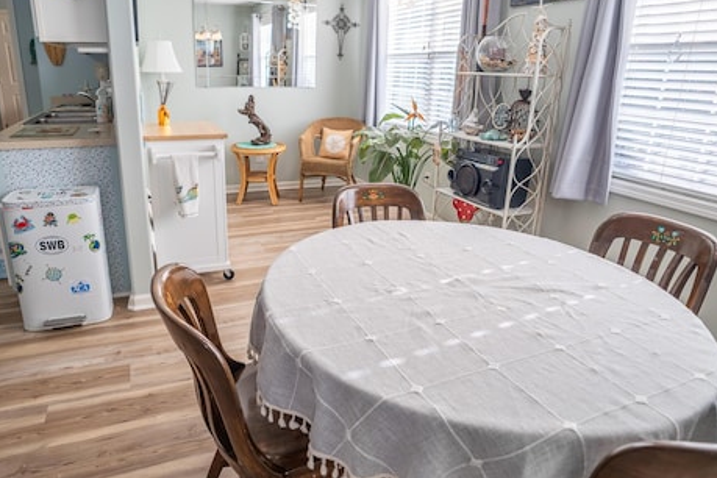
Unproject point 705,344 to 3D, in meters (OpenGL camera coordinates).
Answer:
(0.74, -0.22, -1.09)

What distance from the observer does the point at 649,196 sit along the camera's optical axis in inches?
95.8

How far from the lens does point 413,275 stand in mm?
1351

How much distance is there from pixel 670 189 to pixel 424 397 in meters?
2.11

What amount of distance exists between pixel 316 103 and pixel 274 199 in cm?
121

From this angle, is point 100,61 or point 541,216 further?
point 100,61

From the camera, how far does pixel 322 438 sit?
0.91 meters

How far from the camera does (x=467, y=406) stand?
0.84 m

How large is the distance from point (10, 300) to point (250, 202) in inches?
91.2

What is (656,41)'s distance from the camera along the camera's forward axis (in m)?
2.33

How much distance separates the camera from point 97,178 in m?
2.43

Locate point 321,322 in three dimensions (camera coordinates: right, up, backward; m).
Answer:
(-0.09, -0.18, -1.07)

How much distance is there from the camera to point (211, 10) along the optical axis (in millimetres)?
4240

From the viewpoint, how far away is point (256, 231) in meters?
3.77

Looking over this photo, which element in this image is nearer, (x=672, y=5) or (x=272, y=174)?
(x=672, y=5)

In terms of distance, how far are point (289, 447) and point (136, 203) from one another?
5.73 ft

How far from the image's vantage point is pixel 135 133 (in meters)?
2.29

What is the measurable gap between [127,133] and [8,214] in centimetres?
64

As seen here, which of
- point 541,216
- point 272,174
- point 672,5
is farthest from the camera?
point 272,174

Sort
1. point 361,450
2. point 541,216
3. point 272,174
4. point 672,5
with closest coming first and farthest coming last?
point 361,450 → point 672,5 → point 541,216 → point 272,174

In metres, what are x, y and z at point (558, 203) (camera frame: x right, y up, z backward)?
(1.18, 0.22, -2.93)

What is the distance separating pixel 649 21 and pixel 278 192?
342cm

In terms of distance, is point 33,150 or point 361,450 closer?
point 361,450
